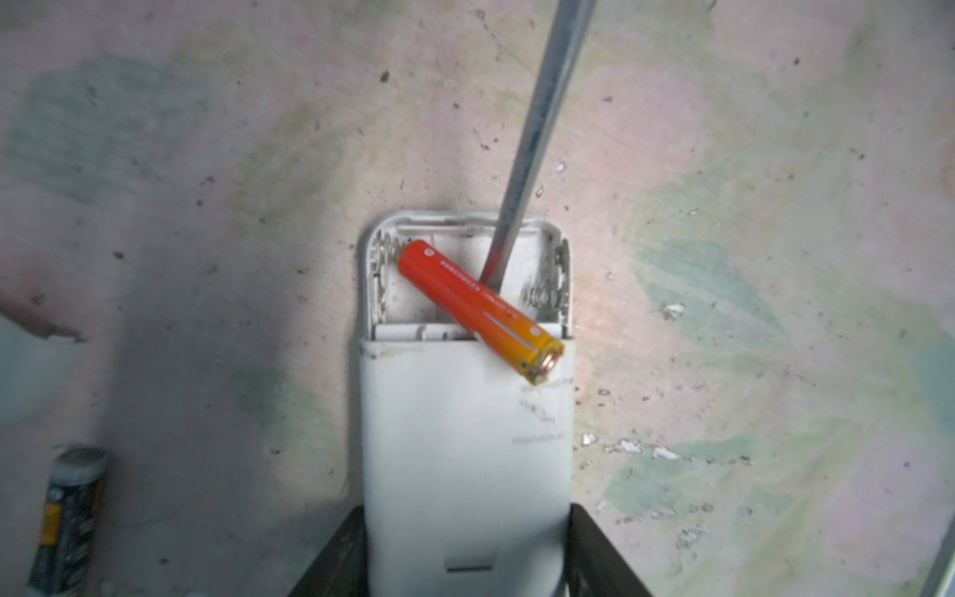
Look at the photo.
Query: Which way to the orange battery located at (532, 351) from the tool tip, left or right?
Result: Right.
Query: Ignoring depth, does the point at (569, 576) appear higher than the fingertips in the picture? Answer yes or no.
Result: No.
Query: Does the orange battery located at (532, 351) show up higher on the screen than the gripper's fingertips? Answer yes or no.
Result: Yes.
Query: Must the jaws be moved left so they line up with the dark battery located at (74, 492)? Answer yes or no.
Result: Yes.
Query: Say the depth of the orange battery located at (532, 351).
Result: 7.3 centimetres.
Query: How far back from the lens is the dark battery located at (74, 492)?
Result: 8.3 centimetres.
